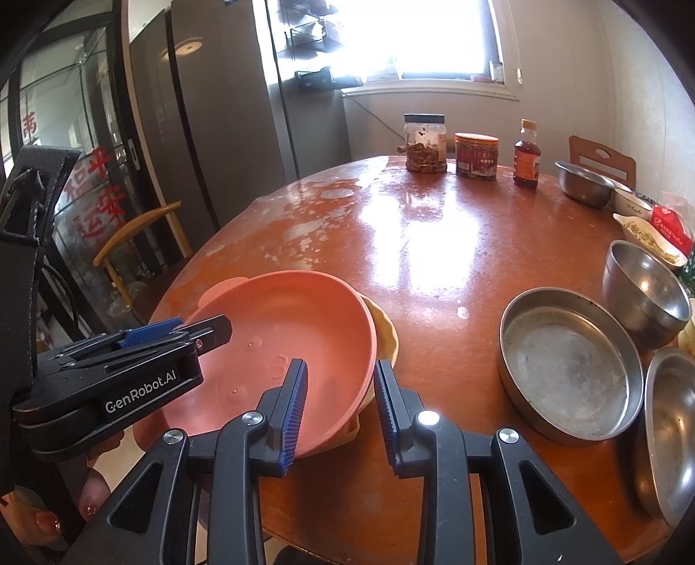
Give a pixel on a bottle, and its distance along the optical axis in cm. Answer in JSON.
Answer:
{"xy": [527, 154], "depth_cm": 39.3}

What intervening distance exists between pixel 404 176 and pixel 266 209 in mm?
294

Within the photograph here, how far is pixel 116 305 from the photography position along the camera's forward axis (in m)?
1.01

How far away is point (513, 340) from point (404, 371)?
0.287 ft

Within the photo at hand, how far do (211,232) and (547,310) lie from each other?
1.37 meters

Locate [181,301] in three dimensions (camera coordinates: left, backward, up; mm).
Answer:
(184, -268, -5)

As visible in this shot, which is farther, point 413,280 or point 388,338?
point 413,280

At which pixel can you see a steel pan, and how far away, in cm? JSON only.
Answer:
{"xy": [565, 365], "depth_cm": 14.4}

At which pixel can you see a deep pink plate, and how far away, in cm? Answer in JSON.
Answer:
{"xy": [296, 322], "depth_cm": 18.3}

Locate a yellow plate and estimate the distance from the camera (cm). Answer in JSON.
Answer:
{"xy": [385, 335], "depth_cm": 16.3}

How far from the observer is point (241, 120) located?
0.76m

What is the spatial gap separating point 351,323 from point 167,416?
0.429 feet

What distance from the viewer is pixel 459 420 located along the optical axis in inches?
5.42

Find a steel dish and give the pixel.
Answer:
(669,430)

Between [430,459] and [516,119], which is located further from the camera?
[516,119]

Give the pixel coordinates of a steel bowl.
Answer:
(643, 291)

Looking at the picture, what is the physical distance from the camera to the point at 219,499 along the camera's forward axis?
4.4cm

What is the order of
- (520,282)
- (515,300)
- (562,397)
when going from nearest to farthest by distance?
(562,397), (515,300), (520,282)

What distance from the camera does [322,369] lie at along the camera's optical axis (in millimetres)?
150

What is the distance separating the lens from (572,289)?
0.20 metres

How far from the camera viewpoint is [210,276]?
299 mm

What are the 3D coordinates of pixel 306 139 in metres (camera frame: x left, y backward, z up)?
(0.143, -0.935, 0.631)

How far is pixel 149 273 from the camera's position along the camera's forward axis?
1.36 meters
